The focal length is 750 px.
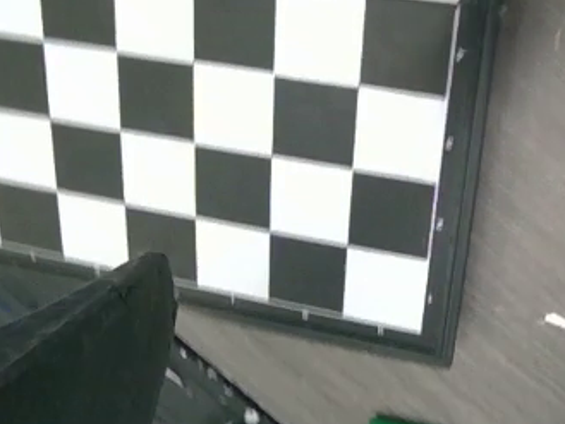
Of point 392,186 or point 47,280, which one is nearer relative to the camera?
point 392,186

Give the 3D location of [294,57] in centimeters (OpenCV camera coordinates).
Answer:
(0.6, -6.2, 29.7)

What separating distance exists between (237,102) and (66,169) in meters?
0.10

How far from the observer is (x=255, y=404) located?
1.325 feet

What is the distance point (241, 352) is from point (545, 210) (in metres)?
0.17

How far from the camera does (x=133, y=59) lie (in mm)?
324

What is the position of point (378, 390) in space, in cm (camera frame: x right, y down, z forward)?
(4.9, 8.8, 36.9)

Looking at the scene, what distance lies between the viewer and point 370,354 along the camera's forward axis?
341 millimetres

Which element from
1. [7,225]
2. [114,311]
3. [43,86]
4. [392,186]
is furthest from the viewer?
[7,225]

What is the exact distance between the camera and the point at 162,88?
0.32m

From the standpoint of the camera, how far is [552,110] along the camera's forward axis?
28.6 centimetres

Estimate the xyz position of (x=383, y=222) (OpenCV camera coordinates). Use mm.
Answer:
(43, 4, 311)

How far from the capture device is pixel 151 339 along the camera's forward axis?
0.467 ft

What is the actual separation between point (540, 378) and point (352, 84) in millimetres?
163

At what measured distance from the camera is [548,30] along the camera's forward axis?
0.28 meters

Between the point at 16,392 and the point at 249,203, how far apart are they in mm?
237

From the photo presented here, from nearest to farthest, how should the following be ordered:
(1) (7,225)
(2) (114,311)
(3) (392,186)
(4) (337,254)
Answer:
1. (2) (114,311)
2. (3) (392,186)
3. (4) (337,254)
4. (1) (7,225)

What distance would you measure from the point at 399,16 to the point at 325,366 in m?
0.18

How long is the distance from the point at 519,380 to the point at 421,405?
5.2cm

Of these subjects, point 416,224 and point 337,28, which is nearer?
point 337,28

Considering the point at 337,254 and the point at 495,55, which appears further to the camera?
the point at 337,254

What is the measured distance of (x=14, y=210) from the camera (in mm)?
382

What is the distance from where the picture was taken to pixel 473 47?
0.27 metres
